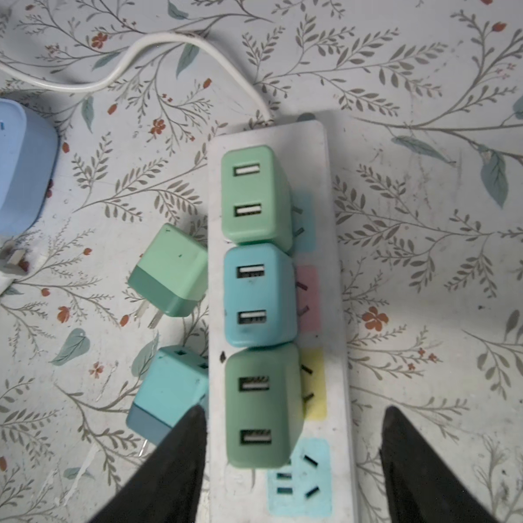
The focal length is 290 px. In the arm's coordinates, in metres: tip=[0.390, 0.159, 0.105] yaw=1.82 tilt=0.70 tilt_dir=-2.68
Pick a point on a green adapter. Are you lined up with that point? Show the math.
Green adapter: pixel (264, 404)
Going straight down, the gripper lands at: (305, 394)
Offset right in the picture ≈ -0.013 m
Offset up in the picture ≈ 0.000 m
Picture right, in the arm's axes = (cos(yaw), sin(yaw)) = (cos(1.82), sin(1.82)) = (-0.247, 0.969)
Picture up, in the arm's axes = (-sin(yaw), cos(yaw)) = (-0.969, -0.247)
Move = offset right × picture right + offset up × picture up = -0.013 × (-0.247, 0.969) + 0.000 × (-0.969, -0.247) = (0.003, -0.013) m
New position = tip + move = (0.390, 0.159) + (0.003, -0.013) = (0.393, 0.146) m
Distance to move = √(0.003² + (-0.013)²) = 0.013 m
Lined up (within 0.02 m)? 0.013 < 0.02, so yes
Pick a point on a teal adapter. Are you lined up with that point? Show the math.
Teal adapter: pixel (258, 284)
Going straight down, the gripper lands at: (305, 394)
Offset right in the picture ≈ -0.017 m
Offset up in the picture ≈ 0.044 m
Picture right, in the arm's axes = (cos(yaw), sin(yaw)) = (cos(1.82), sin(1.82)) = (-0.247, 0.969)
Picture up, in the arm's axes = (-sin(yaw), cos(yaw)) = (-0.969, -0.247)
Move = offset right × picture right + offset up × picture up = -0.017 × (-0.247, 0.969) + 0.044 × (-0.969, -0.247) = (-0.038, -0.027) m
New position = tip + move = (0.390, 0.159) + (-0.038, -0.027) = (0.352, 0.132) m
Distance to move = √((-0.038)² + (-0.027)²) = 0.047 m
Lined up (within 0.02 m)? 0.047 ≥ 0.02, so no
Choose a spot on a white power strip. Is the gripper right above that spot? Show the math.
White power strip: pixel (246, 500)
Going straight down, the gripper lands at: (305, 394)
Offset right in the picture ≈ -0.034 m
Offset up in the picture ≈ -0.054 m
Picture right, in the arm's axes = (cos(yaw), sin(yaw)) = (cos(1.82), sin(1.82)) = (-0.247, 0.969)
Picture up, in the arm's axes = (-sin(yaw), cos(yaw)) = (-0.969, -0.247)
Move = offset right × picture right + offset up × picture up = -0.034 × (-0.247, 0.969) + (-0.054) × (-0.969, -0.247) = (0.061, -0.020) m
New position = tip + move = (0.390, 0.159) + (0.061, -0.020) = (0.451, 0.139) m
Distance to move = √(0.061² + (-0.020)²) = 0.064 m
Lined up (within 0.02 m)? 0.064 ≥ 0.02, so no
